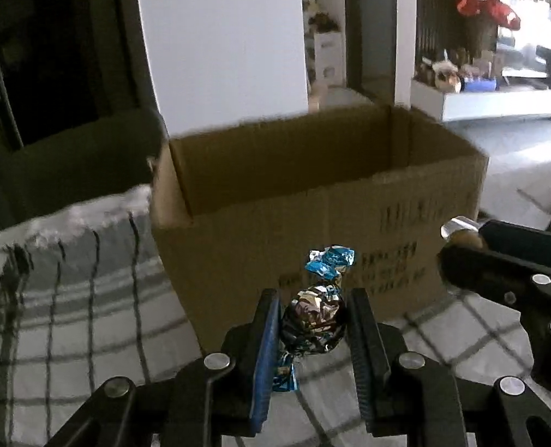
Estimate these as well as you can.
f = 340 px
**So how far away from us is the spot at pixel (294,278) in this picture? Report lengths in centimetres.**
21.4 cm

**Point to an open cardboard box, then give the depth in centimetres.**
(317,225), 19.4 cm

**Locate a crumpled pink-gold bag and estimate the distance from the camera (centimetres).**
I don't see the crumpled pink-gold bag anywhere in the frame.

